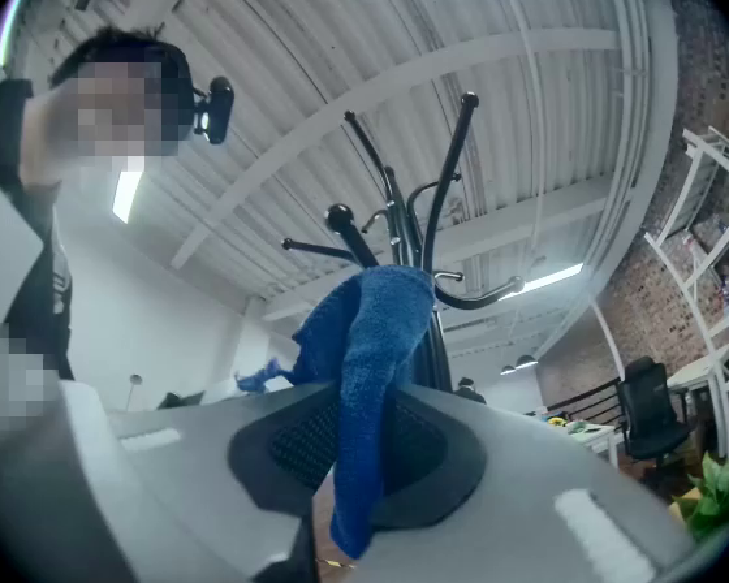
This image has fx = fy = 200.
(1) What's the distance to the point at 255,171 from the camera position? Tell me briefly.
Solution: Around 4.1 feet.
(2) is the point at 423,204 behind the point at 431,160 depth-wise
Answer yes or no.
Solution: Yes.
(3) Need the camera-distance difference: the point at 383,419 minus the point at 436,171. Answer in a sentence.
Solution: Depth difference is -4.7 feet.
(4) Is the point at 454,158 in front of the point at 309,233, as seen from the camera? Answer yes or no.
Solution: Yes.
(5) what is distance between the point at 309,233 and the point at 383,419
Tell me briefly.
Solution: About 7.5 feet.
